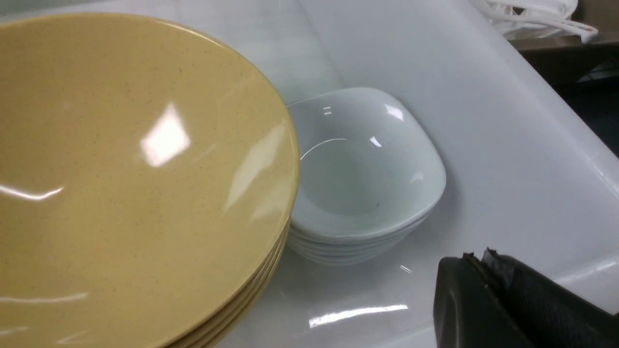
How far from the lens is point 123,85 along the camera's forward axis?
30.4cm

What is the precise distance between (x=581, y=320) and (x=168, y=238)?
0.244 m

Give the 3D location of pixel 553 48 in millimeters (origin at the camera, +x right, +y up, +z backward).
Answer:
(208, 113, -378)

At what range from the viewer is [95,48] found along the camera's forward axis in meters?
0.294

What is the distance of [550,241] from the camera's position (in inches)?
10.19

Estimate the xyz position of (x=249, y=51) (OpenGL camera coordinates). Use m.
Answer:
(-0.067, 0.139, -0.477)

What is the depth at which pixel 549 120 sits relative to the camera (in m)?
0.246

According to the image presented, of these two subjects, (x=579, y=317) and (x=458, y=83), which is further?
(x=458, y=83)

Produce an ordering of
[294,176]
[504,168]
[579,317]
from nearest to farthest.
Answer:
[579,317] → [294,176] → [504,168]

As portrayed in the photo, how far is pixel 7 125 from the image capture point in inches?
10.89

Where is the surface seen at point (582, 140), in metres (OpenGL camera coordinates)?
(0.146, 0.021, -0.235)

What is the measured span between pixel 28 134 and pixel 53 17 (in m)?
0.077

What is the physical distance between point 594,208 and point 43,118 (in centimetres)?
33.4

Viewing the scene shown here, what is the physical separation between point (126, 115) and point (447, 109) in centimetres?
22.9

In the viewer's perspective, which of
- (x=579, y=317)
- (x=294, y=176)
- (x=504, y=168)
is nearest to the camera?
(x=579, y=317)

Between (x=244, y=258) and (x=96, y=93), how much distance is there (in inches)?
6.83

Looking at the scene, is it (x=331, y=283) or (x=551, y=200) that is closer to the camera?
(x=551, y=200)

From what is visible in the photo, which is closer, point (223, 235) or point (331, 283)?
point (223, 235)

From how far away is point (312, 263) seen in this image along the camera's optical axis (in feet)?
1.099

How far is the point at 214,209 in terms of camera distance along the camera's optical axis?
282 mm

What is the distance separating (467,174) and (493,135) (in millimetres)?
40

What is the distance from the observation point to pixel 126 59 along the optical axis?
0.300 metres

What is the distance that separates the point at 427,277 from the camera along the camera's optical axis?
337 mm
